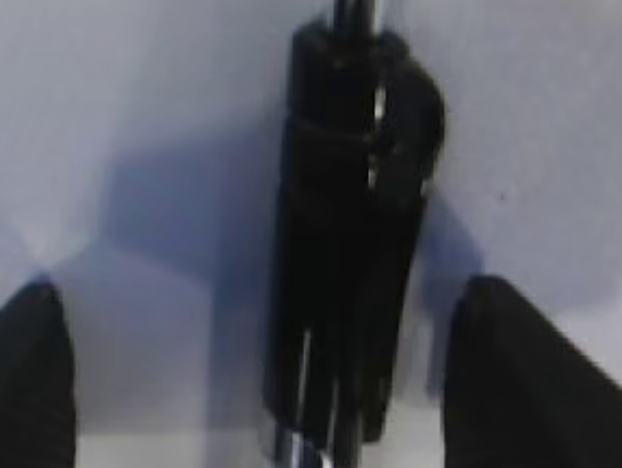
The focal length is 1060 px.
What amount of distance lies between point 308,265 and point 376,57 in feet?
0.075

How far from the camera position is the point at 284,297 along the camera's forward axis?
0.363 feet

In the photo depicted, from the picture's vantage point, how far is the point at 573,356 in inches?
4.00

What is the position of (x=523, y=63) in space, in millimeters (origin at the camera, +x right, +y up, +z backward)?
(22, 17, -108)

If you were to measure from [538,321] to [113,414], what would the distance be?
0.163 feet

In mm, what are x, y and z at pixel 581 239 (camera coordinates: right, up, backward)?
(29, 0, -119)

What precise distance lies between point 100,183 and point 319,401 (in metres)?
0.032

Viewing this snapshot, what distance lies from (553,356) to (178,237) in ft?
0.132

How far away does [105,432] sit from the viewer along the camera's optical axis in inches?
4.98

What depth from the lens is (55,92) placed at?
10.5 centimetres

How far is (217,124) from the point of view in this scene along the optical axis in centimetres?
10.9

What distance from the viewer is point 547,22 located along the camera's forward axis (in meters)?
0.106

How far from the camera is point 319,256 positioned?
10.7cm

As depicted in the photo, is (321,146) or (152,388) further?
(152,388)

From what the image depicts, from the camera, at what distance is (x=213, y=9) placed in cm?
10.2

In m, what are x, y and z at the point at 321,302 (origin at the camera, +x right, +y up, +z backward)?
(0.001, -0.007, -0.110)

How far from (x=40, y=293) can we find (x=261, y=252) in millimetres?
24

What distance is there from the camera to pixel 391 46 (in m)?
0.099

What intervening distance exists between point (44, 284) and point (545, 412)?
0.054m
